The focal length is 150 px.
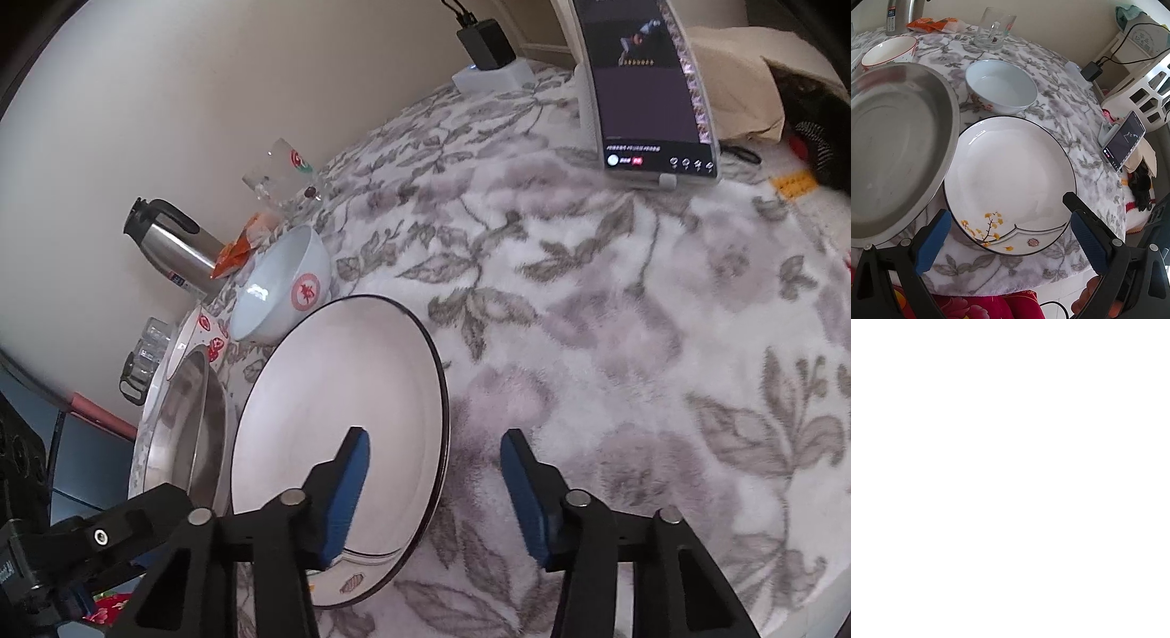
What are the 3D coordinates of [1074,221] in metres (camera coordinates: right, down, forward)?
(0.046, 0.044, 0.096)

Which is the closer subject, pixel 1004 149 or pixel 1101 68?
pixel 1004 149

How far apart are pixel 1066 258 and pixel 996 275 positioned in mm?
115

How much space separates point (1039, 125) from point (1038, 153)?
64mm

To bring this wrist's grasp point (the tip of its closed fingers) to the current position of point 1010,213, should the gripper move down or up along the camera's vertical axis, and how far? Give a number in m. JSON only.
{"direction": "down", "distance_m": 0.026}

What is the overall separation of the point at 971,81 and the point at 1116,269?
25.7 centimetres

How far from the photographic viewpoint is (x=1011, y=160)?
0.216 metres

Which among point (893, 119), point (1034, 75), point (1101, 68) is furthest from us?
point (1101, 68)

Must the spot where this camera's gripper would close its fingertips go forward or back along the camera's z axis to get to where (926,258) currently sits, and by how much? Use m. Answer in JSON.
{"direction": "back", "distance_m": 0.067}

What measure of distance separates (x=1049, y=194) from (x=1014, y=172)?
0.206 feet

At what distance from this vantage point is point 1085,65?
533mm

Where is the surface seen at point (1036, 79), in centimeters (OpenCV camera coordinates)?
(6.1, -19.3, 32.1)

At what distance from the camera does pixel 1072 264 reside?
0.188 metres

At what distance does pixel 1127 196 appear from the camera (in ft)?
1.049

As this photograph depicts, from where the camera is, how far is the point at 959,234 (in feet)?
0.505

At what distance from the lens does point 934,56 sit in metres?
0.243

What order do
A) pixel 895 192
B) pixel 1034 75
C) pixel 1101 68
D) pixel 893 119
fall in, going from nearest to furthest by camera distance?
pixel 895 192 → pixel 893 119 → pixel 1034 75 → pixel 1101 68

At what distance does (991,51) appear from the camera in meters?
0.313

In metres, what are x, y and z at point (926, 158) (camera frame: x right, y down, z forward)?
(-0.090, -0.002, 0.144)

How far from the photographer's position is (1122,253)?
0.049 meters

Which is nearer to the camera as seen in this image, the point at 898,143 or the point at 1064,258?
the point at 898,143

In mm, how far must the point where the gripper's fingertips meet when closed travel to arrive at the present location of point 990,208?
56

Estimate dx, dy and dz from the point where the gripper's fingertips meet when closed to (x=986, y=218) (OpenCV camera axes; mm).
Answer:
(-29, 27, 41)

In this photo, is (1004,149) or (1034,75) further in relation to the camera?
(1034,75)

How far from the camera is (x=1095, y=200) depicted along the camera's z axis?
25.4cm

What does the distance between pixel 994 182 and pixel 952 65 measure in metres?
0.252

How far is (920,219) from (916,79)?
181mm
